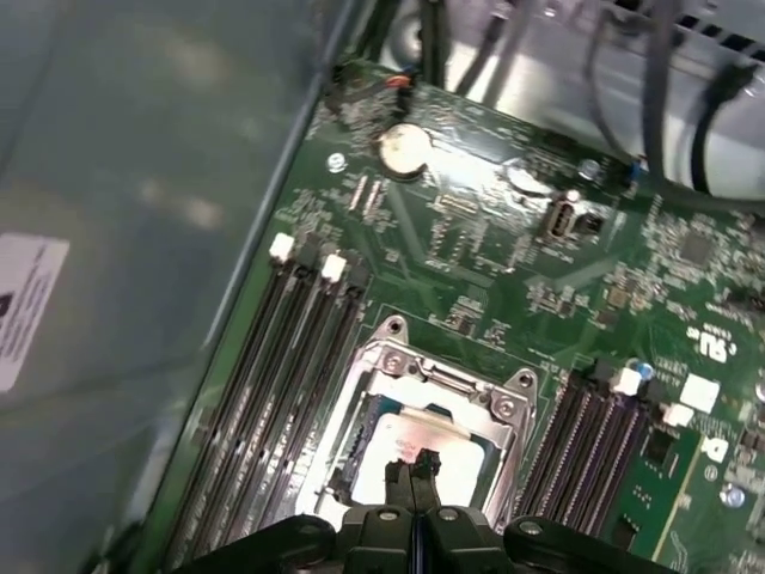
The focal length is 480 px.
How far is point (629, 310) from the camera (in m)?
0.190
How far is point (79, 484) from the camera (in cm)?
13.5
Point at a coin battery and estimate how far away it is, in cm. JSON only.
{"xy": [404, 147], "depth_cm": 18.7}
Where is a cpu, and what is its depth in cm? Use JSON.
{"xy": [457, 449], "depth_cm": 18.1}
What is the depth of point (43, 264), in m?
0.085
